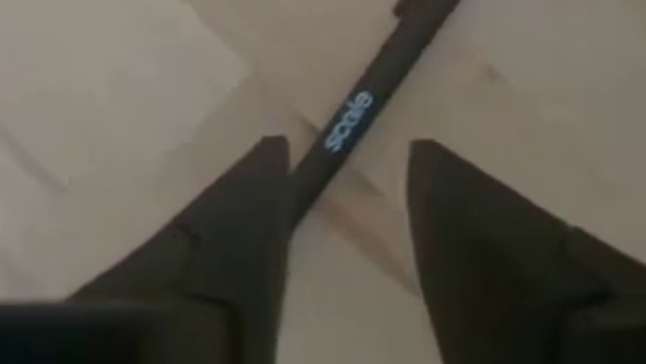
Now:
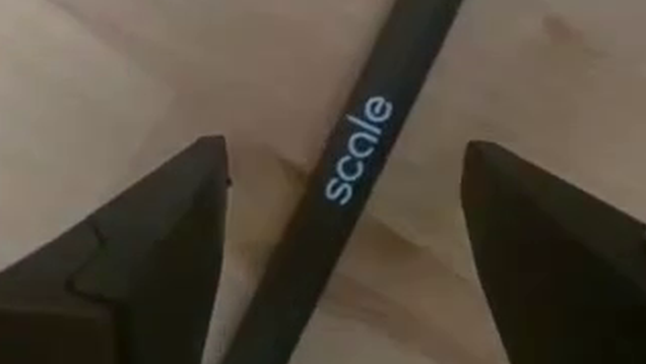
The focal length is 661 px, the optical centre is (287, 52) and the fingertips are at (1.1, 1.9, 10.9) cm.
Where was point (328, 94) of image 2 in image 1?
[339, 87]
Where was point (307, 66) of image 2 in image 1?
[332, 67]
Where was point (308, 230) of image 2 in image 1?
[312, 163]
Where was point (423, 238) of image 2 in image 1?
[382, 186]
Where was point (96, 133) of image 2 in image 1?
[201, 85]
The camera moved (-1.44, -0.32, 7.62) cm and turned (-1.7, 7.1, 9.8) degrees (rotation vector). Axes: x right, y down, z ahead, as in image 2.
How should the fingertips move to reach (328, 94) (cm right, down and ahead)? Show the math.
In image 1: (339, 87)
Lens distortion: small
With the camera's turn undone = (339, 87) rotated by (1.7, -7.1, -9.8) degrees = (261, 65)
Shift in x = 261 − 328 = -67 px
Pixels from centre = 261 − 287 = -26 px
Depth = (focal length × move right − pixels from centre × move ahead) / shift = (661 × (-1.44) − (-26) × 7.62) / (-67) = (-951.84 − (-198.12)) / (-67) = -753.72 / (-67) = 11.2 cm
Right of the camera = (x − centre x) × depth / focal length = (328 − 287) × 11.2 / 661 = 0.7 cm
Down from the camera = (y − centre y) × depth / focal length = (94 − 52) × 11.2 / 661 = 0.7 cm
From the fingertips = (right, down, depth) − fingertips = (0.7, 0.7, 11.2) − (1.1, 1.9, 10.9) = (-0.4, -1.2, 0.3) cm
Would the fingertips close on that exact spot? maybe
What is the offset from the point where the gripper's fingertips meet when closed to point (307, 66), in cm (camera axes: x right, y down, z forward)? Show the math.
In image 1: (332, 67)
Lens distortion: small
With the camera's turn undone = (332, 67) rotated by (1.7, -7.1, -9.8) degrees = (251, 47)
Shift in x = 251 − 307 = -56 px
Pixels from centre = 251 − 287 = -36 px
Depth = (focal length × move right − pixels from centre × move ahead) / shift = (661 × (-1.44) − (-36) × 7.62) / (-56) = (-951.84 − (-274.32)) / (-56) = -677.52 / (-56) = 12.1 cm
Right of the camera = (x − centre x) × depth / focal length = (307 − 287) × 12.1 / 661 = 0.4 cm
Down from the camera = (y − centre y) × depth / focal length = (66 − 52) × 12.1 / 661 = 0.3 cm
From the fingertips = (right, down, depth) − fingertips = (0.4, 0.3, 12.1) − (1.1, 1.9, 10.9) = (-0.7, -1.6, 1.2) cm
Would the fingertips close on that exact spot? no
